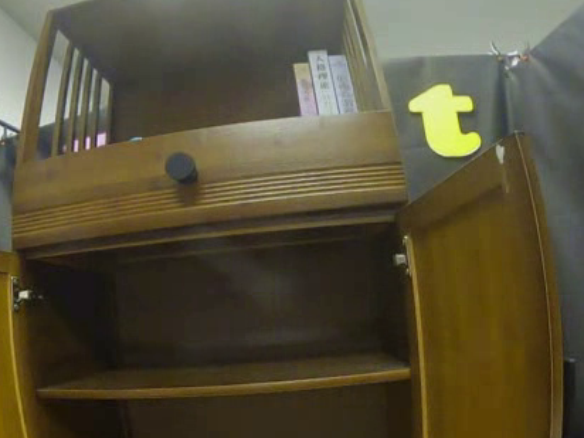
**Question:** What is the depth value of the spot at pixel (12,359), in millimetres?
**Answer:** Estimated at 495mm.

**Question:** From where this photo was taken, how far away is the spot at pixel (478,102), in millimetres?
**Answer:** I'd estimate 1339mm.

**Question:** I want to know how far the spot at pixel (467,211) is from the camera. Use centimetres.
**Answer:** The spot at pixel (467,211) sits about 40.1cm away.

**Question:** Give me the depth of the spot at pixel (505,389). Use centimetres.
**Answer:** Its depth is about 32.4cm.

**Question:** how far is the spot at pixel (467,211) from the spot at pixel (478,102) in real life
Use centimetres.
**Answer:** Estimated: 111.9cm.

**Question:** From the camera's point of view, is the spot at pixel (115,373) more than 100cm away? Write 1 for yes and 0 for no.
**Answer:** 0

